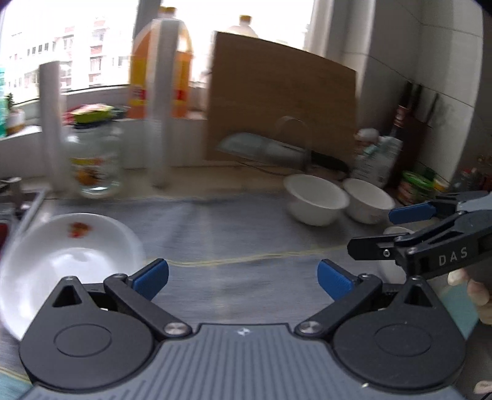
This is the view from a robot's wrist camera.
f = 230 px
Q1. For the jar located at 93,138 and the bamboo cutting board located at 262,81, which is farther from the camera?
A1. the bamboo cutting board

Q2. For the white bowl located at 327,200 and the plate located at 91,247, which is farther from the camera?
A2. the white bowl

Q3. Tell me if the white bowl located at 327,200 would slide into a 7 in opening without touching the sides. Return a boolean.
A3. true

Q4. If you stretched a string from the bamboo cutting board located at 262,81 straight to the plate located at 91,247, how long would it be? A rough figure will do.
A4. 39 cm

